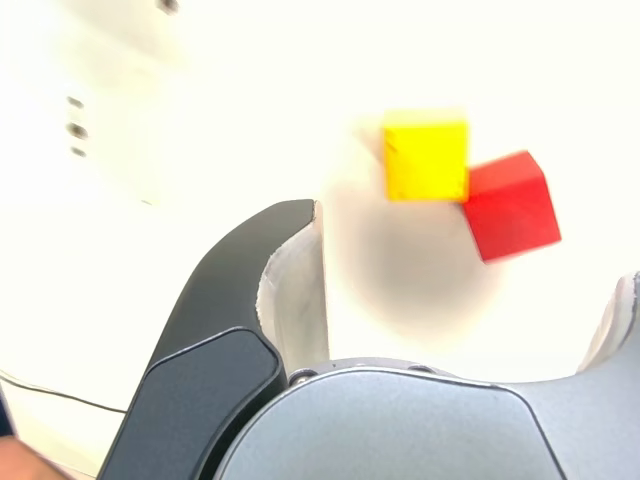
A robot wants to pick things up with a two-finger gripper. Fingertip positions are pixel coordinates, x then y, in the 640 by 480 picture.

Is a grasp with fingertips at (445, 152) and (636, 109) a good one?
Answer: No

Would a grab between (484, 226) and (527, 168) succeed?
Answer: No

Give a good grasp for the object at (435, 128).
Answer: [[376, 168], [544, 135]]

